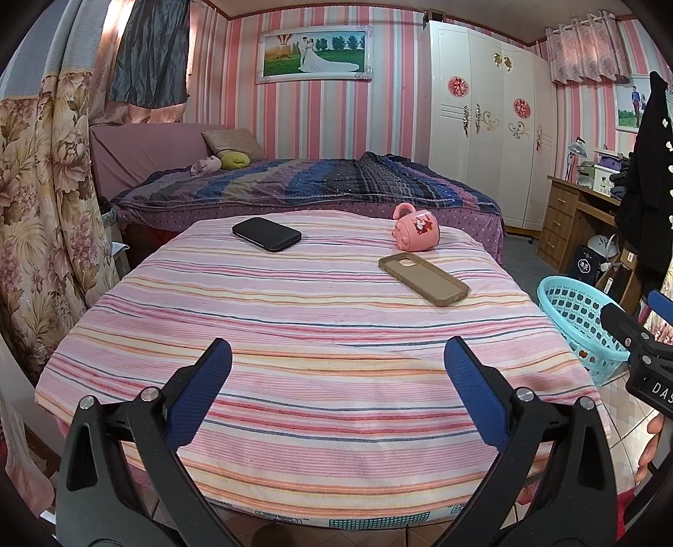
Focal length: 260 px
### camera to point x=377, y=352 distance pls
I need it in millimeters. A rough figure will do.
Point x=377, y=352 sits about 257 mm away.

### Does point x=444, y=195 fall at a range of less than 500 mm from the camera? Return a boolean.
False

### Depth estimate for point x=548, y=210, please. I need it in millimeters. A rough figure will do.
1684 mm or so.

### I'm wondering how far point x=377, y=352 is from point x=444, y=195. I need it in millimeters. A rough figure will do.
That's roughly 976 mm.

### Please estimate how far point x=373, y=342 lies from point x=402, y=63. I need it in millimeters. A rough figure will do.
Roughly 3160 mm in a straight line.

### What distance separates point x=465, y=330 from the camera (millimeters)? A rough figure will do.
Around 283 mm.

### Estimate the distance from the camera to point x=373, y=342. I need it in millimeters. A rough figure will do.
Estimated at 272 mm.

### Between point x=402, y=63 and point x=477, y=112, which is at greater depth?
Point x=402, y=63 is farther.

